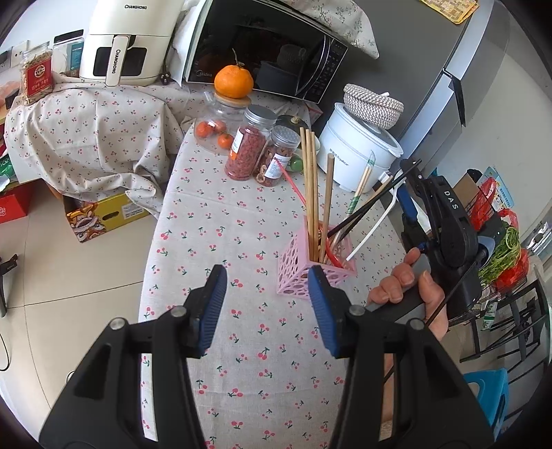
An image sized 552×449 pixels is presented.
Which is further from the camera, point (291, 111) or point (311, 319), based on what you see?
point (291, 111)

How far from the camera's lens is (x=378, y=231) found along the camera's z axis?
19.88 inches

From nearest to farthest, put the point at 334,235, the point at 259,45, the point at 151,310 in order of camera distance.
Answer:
the point at 151,310, the point at 334,235, the point at 259,45

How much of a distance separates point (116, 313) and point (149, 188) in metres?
0.359

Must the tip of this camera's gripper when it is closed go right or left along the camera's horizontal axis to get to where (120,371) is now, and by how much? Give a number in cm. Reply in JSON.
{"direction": "left", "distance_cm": 4.7}

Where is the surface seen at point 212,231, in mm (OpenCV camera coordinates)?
(-85, 22, 325)

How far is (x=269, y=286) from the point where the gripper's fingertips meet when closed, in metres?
0.186

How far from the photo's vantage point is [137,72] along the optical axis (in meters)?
0.342

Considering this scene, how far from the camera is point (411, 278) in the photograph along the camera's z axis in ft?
0.492

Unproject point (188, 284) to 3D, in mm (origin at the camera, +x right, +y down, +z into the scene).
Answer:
(-104, 90, 259)

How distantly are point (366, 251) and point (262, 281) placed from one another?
269 millimetres

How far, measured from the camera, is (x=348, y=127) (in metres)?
0.456

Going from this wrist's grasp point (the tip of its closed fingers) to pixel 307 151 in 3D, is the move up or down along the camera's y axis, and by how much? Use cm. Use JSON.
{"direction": "up", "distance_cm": 10.8}

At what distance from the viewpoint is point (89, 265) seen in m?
0.451

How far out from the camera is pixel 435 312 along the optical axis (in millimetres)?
130

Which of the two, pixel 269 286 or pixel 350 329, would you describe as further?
pixel 269 286

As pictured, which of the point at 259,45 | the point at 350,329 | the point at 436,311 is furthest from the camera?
the point at 259,45

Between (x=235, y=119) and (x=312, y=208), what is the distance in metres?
0.281

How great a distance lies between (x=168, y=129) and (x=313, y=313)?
21.16 inches

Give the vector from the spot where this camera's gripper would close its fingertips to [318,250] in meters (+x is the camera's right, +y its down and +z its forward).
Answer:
(0.069, 0.010, 0.144)

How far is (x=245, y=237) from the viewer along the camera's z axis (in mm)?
344

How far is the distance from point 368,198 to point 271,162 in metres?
0.356

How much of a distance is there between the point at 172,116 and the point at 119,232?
0.390 meters

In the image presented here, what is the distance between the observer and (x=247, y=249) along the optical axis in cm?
33.2

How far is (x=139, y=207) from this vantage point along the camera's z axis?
0.567 metres

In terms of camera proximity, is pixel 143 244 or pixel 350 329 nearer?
pixel 350 329

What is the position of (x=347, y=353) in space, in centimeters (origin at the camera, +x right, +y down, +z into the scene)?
(3.1, 5.2, 6.5)
